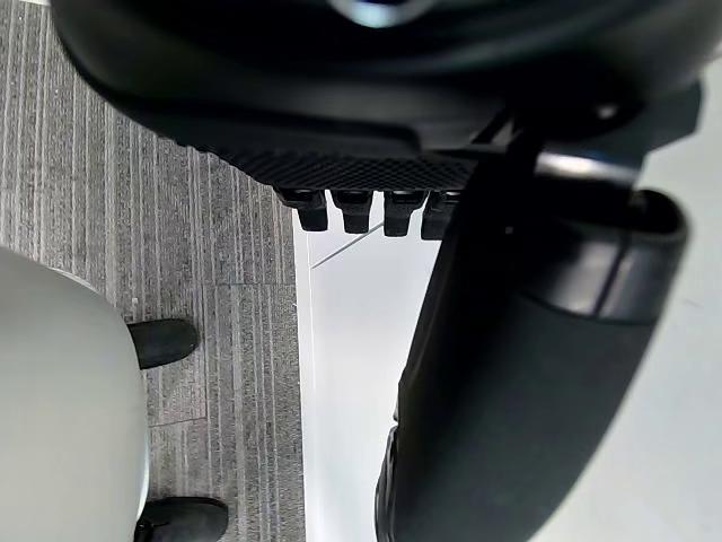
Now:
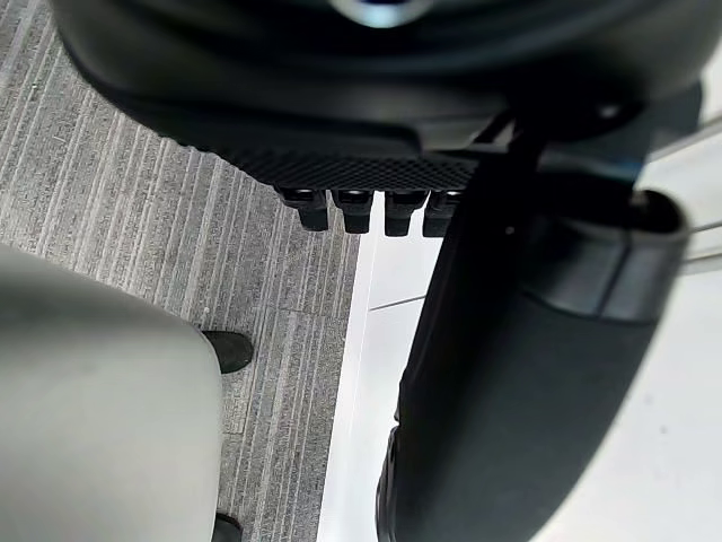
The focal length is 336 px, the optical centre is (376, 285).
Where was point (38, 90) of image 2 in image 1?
out of view
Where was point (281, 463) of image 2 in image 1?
[254, 436]
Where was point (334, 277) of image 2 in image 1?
[271, 241]
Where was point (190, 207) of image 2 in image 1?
[87, 191]
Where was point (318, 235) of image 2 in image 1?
[245, 200]
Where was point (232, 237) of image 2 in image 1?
[145, 217]
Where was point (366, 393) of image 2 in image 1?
[321, 351]
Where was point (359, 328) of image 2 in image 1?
[305, 289]
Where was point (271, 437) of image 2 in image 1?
[238, 414]
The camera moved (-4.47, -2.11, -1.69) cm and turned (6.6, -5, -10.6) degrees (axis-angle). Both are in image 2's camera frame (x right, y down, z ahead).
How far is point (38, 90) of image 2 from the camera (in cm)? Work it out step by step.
Match in image 1: out of view, so can't triangulate
Depth ≈ 53.4 cm
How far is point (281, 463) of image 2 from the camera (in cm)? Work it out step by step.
Match in image 1: (254, 436)
Lens distortion: small
Corrected for the turn = (254, 436) rotated by (-6.6, 5, 10.6) degrees = (251, 456)
Shift in x = 251 - 281 = -30 px
Pixels from centre = 251 - 376 = -125 px
Depth = (focal length · move right - pixels from centre · move ahead) / shift = (336 · (-4.47) - (-125) · (-1.69)) / (-30) = (-1501.92 - 211.25) / (-30) = -1713.17 / (-30) = 57.1 cm
